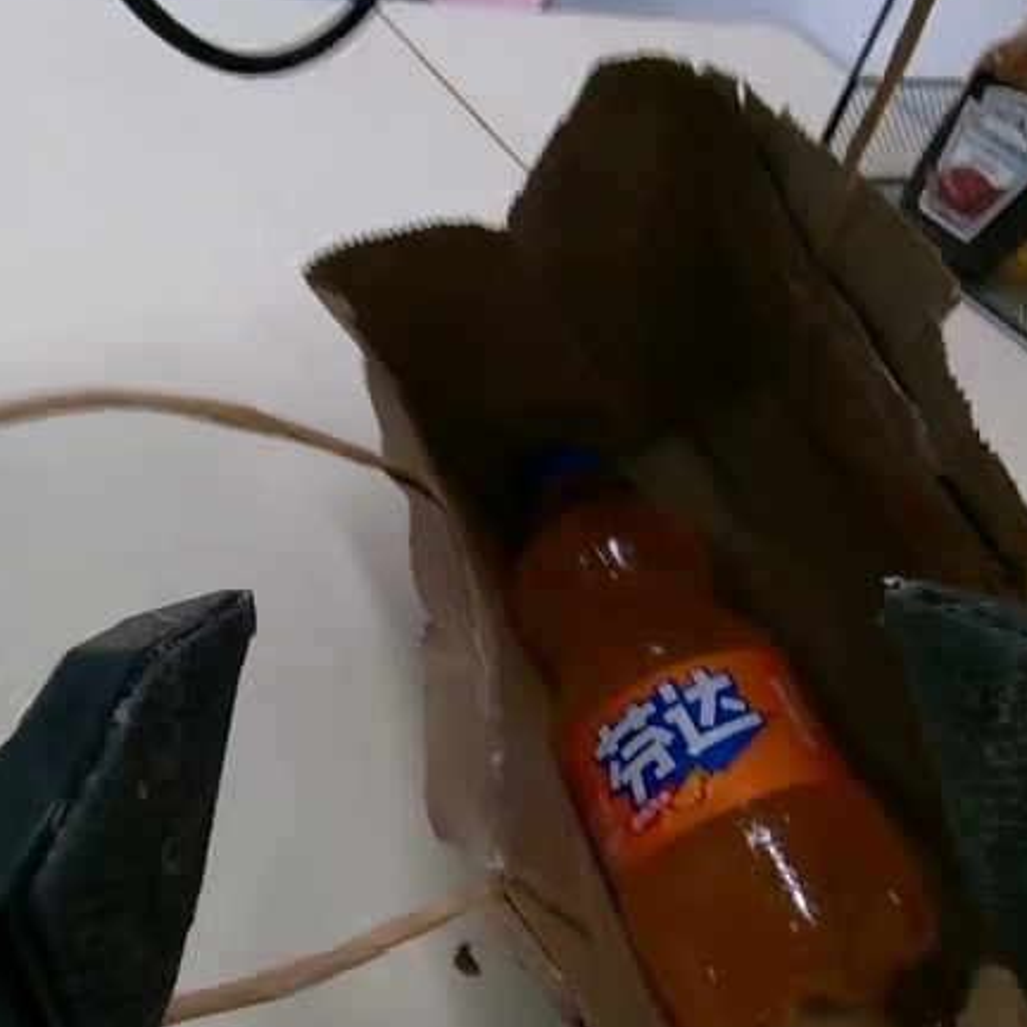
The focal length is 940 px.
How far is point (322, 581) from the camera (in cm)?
27.0
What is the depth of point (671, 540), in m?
0.240
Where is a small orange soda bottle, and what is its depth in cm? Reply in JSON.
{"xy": [714, 785], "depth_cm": 19.0}
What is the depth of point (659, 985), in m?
0.184
